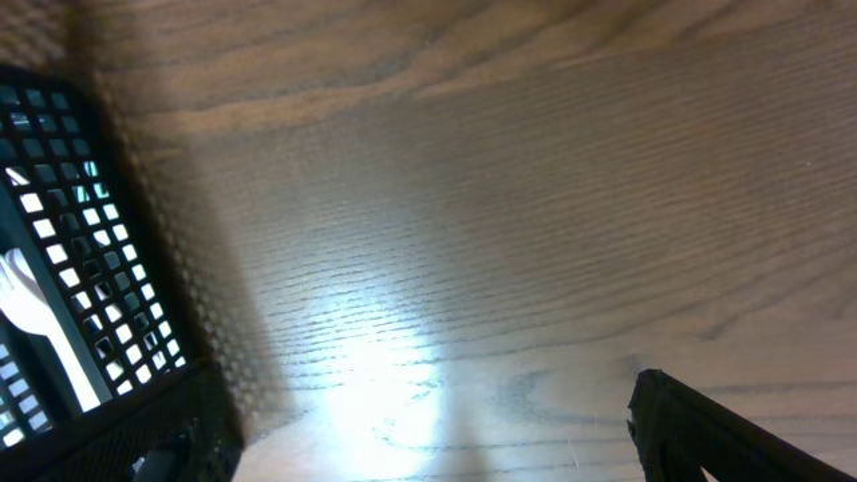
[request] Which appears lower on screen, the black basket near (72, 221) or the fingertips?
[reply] The fingertips
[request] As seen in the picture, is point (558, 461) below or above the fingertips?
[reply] Below
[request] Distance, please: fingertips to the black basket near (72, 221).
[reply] About 21.0 centimeters
